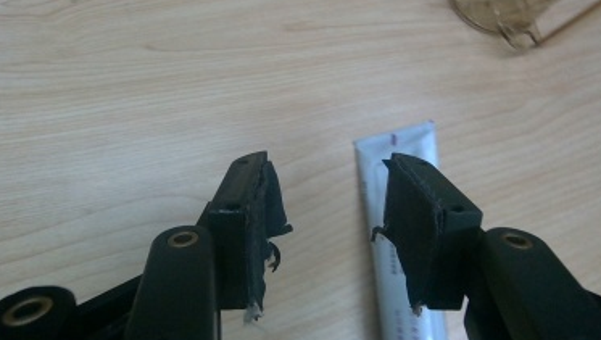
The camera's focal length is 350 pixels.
<question>Measure the straight-line distance from pixel (129, 116) to the tube at (373, 166).</question>
<answer>145 millimeters or so.</answer>
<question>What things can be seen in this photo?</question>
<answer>There are two black gripper jaws with ragged edges, a flat white tube or packet, and part of a clear brownish object at the top right.</answer>
<question>What's the range from the camera to pixel (385, 174)?</question>
<answer>About 201 millimeters.</answer>
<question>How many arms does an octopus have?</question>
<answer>Eight</answer>
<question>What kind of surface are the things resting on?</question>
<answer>They are resting on a light surface with a wood grain pattern.</answer>
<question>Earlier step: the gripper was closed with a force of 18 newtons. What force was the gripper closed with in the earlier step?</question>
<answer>18 newtons</answer>
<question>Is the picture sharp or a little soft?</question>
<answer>A little soft</answer>
<question>Is the tube at (373, 166) less than 300 millimeters away from where the picture was taken? True or false?</question>
<answer>True</answer>
